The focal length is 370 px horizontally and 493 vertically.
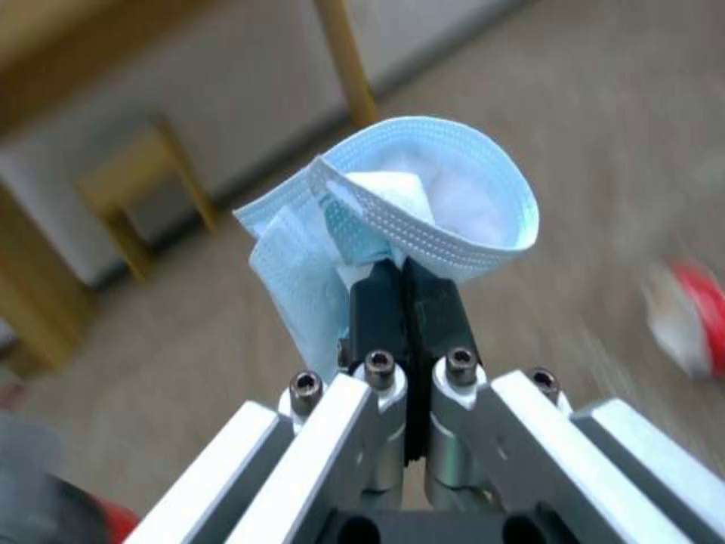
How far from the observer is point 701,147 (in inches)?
24.40

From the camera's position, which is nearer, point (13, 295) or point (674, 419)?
point (674, 419)

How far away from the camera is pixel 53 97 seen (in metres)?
1.447

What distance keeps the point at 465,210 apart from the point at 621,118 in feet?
2.690

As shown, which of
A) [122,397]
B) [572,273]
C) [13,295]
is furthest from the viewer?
[13,295]

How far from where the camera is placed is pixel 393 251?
0.389 ft

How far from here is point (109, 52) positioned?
1.458 meters

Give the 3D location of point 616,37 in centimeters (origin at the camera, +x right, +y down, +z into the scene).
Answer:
(63.7, -44.9, 92.4)

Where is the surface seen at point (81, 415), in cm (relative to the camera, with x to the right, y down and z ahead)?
(-71.9, 26.8, 93.0)

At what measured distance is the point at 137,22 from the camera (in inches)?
57.33

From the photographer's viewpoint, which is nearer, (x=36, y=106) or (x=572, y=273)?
(x=572, y=273)

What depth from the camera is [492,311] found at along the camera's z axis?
598 mm

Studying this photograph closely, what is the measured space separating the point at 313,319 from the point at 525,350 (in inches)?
19.13

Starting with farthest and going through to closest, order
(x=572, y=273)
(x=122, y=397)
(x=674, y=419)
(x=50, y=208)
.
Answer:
(x=50, y=208)
(x=122, y=397)
(x=572, y=273)
(x=674, y=419)

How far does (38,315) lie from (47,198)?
0.445 metres

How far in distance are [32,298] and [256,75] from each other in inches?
43.33

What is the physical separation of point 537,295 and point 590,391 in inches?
5.66

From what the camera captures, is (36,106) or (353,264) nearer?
(353,264)

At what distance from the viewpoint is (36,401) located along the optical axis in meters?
1.085

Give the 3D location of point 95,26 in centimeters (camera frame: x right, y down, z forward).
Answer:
(-103.8, -72.1, 141.4)

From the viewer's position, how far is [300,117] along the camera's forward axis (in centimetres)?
177.1

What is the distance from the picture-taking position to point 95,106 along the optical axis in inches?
59.90

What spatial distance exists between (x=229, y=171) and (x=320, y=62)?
1.910 feet
